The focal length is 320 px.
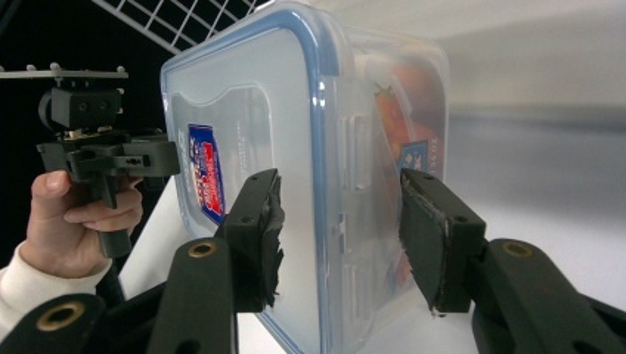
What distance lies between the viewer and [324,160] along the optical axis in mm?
80

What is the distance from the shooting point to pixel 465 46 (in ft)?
0.607

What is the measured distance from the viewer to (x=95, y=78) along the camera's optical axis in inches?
9.88

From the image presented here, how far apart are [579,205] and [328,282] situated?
116 mm

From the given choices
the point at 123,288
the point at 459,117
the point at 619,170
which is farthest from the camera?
the point at 123,288

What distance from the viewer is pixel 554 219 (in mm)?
135

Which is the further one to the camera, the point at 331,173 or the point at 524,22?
the point at 524,22

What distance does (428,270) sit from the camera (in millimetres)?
78

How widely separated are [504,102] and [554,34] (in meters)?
0.037

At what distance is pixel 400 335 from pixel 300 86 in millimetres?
138

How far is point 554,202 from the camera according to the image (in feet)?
0.451

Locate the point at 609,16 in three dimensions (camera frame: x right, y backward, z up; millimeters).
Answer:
(127, -138, 69)

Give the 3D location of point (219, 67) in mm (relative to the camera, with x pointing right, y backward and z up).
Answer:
(-46, -160, 55)

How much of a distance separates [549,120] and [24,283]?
409mm

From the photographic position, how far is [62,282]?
0.293 metres

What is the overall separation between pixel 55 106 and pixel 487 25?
0.989 ft

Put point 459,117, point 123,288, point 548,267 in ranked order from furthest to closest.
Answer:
point 123,288 → point 459,117 → point 548,267

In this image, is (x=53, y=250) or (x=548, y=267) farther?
(x=53, y=250)

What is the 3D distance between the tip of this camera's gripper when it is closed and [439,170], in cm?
5.1

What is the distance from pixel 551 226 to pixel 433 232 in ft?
0.310

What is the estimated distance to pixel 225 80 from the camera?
6.12 inches

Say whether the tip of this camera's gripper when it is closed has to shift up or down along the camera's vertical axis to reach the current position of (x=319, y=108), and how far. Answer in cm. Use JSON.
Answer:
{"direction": "up", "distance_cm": 2.3}

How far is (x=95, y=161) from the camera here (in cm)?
21.6

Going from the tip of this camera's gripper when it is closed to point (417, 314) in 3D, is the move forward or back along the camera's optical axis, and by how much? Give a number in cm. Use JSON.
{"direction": "forward", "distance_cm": 4.9}

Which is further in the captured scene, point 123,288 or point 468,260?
point 123,288

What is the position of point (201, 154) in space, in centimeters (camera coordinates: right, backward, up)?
(-7.0, -20.3, 1.4)

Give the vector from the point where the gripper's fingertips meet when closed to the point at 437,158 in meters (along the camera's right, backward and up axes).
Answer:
(0.043, -0.019, 0.014)
